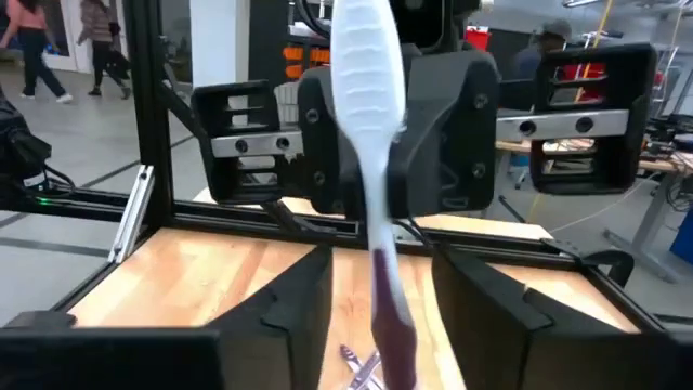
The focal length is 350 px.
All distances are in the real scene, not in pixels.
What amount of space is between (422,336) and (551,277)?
0.294m

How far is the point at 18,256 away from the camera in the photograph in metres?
1.773

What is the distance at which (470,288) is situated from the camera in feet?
0.254

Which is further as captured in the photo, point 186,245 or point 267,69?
point 267,69

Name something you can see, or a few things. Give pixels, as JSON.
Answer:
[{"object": "purple handle", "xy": [392, 325]}]

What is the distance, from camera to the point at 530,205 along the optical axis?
3239 mm

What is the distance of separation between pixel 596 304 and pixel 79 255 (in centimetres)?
224.2

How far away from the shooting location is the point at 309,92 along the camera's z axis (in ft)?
0.444

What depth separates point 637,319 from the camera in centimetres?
48.7

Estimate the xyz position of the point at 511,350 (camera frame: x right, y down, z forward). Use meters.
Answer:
(0.029, 0.028, 0.062)

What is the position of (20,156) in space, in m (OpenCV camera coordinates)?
(-0.511, -0.061, 0.538)

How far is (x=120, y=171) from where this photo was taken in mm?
2852

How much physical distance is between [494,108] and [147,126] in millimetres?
531

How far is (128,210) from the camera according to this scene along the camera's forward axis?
511 millimetres

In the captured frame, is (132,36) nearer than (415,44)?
No

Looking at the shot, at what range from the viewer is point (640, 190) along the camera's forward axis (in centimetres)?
369.7

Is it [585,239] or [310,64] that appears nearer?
[310,64]

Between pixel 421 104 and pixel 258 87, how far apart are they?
3.45 inches
